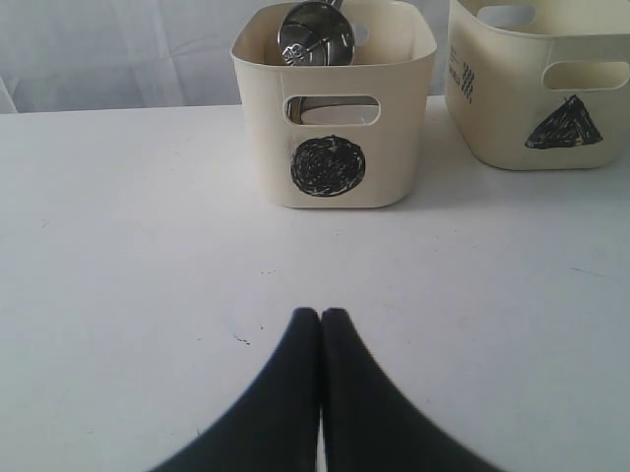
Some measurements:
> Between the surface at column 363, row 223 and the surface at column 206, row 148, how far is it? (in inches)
around 9.6 in
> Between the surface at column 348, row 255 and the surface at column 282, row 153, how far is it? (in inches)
around 4.2 in
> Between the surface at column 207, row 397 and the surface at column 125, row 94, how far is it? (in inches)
around 23.7 in
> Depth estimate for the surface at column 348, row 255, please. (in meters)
around 0.413 m
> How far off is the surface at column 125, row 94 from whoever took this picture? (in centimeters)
around 77.1 cm
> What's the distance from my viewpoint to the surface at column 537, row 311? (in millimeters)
around 352 mm
